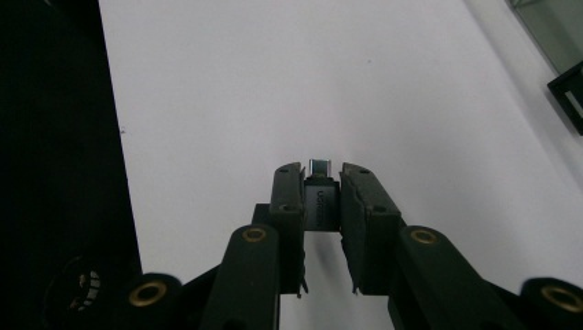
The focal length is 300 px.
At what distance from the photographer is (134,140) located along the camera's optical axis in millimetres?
149

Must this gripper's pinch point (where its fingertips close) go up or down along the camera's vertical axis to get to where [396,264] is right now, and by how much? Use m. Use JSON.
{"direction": "down", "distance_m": 0.017}

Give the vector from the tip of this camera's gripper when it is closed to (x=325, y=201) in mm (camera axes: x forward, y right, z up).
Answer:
(-13, 3, -6)

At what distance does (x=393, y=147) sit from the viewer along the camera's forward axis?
0.138 metres

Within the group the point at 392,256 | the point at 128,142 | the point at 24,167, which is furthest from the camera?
the point at 24,167

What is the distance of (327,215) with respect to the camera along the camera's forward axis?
0.330ft

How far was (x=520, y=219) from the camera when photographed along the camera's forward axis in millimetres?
124

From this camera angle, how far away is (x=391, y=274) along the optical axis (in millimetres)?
73

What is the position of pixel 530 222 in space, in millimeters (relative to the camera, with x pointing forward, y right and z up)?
(124, 100, -24)

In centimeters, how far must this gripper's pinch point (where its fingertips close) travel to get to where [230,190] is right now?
4.6

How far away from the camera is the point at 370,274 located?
0.244ft

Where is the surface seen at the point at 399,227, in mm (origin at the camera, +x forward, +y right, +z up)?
(72, 26, -15)

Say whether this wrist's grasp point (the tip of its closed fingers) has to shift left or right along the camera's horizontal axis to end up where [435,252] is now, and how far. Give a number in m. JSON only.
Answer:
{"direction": "right", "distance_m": 0.021}

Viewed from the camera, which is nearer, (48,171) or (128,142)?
(128,142)

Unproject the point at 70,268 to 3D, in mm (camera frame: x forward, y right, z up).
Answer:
(174, -130, -61)

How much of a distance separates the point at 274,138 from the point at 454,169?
83 mm

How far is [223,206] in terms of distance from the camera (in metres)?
0.137

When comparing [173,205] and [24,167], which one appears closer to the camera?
[173,205]

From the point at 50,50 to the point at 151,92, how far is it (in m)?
0.118

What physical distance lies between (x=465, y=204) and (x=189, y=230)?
0.401 ft

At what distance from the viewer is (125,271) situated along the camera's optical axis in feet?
0.605

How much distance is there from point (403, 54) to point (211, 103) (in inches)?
3.96

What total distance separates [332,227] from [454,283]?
0.164 ft

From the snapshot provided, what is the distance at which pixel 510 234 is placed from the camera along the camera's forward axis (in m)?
0.123

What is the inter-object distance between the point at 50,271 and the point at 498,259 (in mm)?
230

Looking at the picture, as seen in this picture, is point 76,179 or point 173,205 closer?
point 173,205

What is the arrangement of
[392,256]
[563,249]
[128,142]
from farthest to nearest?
[128,142]
[563,249]
[392,256]
